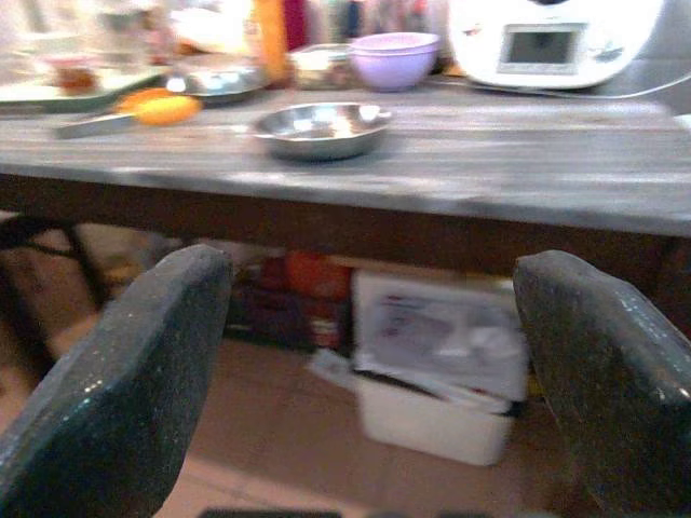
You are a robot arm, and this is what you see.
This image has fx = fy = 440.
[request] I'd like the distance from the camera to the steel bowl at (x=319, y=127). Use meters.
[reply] 0.515 meters from the camera.
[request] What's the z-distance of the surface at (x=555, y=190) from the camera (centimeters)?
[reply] I'd estimate 36.8 centimeters.
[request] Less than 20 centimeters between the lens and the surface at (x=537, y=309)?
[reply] Yes.
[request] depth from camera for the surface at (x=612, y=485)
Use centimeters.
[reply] 6.8 centimeters, roughly.
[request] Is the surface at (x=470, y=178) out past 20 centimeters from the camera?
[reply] Yes.
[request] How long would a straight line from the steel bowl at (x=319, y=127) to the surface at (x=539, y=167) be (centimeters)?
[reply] Estimated: 24.6 centimeters.
